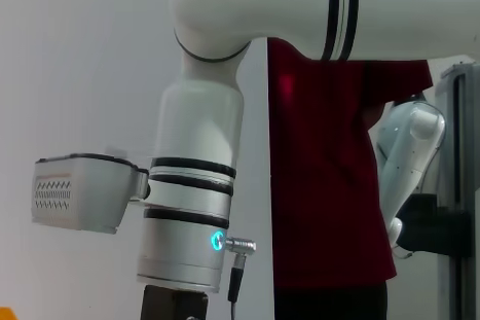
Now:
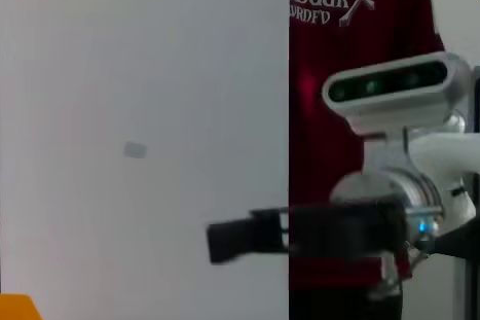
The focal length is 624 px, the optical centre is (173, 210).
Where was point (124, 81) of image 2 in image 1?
[104, 87]
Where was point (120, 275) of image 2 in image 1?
[105, 283]
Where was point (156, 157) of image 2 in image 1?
[138, 163]
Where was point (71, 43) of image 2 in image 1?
[49, 50]
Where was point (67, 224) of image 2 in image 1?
[49, 233]
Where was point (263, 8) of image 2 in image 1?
hidden
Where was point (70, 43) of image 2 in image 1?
[48, 50]
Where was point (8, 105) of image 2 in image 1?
out of view
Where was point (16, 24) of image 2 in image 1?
out of view
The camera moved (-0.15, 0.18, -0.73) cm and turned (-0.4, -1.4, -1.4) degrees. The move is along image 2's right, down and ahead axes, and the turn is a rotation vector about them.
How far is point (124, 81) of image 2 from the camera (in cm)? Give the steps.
Same point in image 1: (104, 87)
Lens distortion: small
Corrected for the turn = (104, 87) rotated by (0.4, 1.4, 1.4) degrees = (122, 81)
Disparity in x = 122 - 124 = -2 px, too small to triangulate
Depth by eye: about 83.7 cm
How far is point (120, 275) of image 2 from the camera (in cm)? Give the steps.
Same point in image 1: (105, 283)
Lens distortion: small
Corrected for the turn = (105, 283) rotated by (0.4, 1.4, 1.4) degrees = (119, 277)
Disparity in y = 277 - 275 = 2 px, too small to triangulate
Depth by eye: about 85.0 cm
